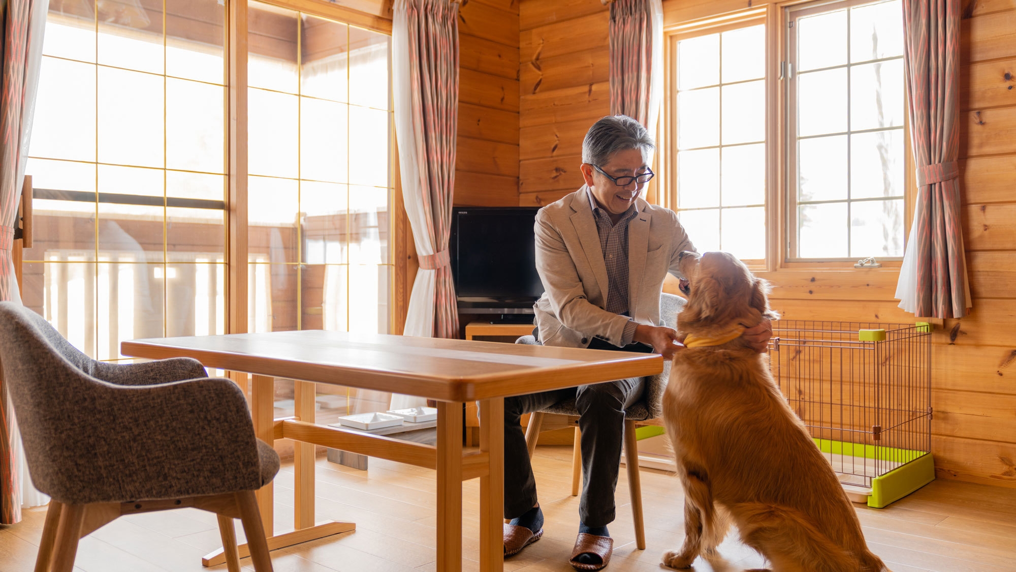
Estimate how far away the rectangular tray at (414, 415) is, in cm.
364.8
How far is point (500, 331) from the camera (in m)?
3.97
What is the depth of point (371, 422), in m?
3.44
